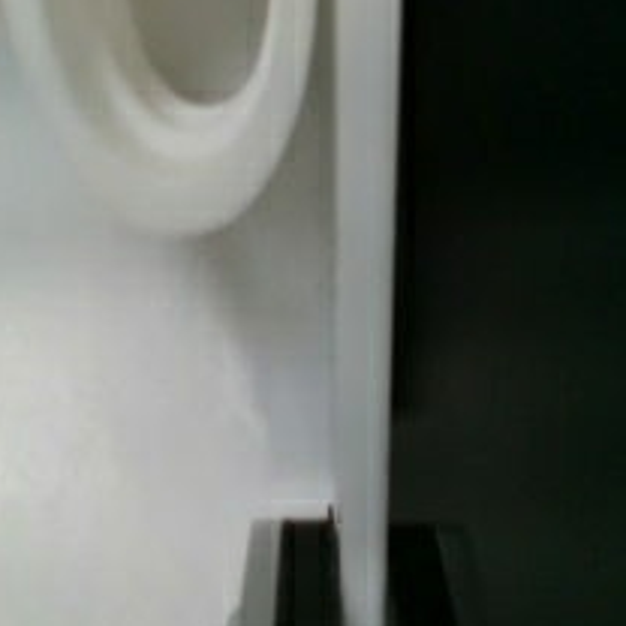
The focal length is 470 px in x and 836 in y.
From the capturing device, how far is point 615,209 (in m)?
0.087

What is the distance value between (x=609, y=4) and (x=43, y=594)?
0.138 metres

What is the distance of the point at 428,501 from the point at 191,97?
66 mm

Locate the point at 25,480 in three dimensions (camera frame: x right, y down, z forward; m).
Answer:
(-0.064, 0.021, 0.108)

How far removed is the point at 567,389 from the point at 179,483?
83mm

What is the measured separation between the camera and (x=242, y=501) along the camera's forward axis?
0.109 meters

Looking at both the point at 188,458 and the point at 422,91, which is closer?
the point at 422,91

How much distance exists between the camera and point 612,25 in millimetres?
79

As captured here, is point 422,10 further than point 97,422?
No

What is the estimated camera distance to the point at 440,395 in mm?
96

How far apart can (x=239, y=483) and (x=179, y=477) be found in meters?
0.013

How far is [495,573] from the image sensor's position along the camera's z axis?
0.106 meters

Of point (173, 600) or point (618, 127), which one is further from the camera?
point (173, 600)

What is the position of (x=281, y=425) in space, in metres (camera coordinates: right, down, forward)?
(-0.007, 0.014, 0.104)

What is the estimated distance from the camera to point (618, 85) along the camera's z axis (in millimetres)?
82

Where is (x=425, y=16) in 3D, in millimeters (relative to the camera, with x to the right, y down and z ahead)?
(19, -28, 79)

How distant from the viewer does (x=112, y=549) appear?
112 millimetres

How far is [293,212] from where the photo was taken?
0.311 feet

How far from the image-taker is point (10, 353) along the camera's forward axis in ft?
0.327

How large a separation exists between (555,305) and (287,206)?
53mm

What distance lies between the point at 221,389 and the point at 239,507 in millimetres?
17
